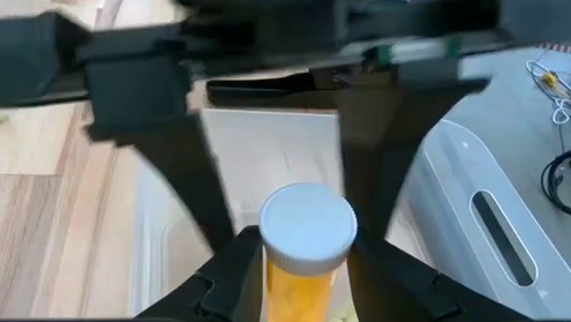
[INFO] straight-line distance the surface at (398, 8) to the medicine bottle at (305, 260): 87 millimetres.
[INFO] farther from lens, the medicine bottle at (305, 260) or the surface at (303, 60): The surface at (303, 60).
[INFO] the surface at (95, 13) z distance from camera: 356 millimetres.
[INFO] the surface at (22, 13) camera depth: 330 millimetres.
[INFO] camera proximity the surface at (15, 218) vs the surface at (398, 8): The surface at (398, 8).
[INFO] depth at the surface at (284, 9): 107 millimetres.
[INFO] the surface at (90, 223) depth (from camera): 219 millimetres.
